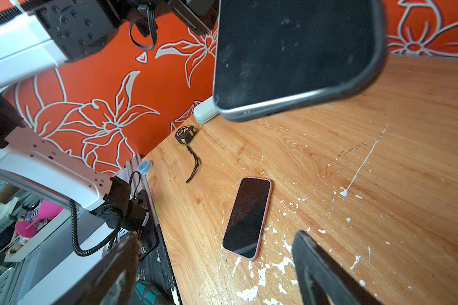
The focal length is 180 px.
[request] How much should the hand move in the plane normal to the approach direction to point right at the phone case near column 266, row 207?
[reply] Right: 3.9 in / down: 7.7 in
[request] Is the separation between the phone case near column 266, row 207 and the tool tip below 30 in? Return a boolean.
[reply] True
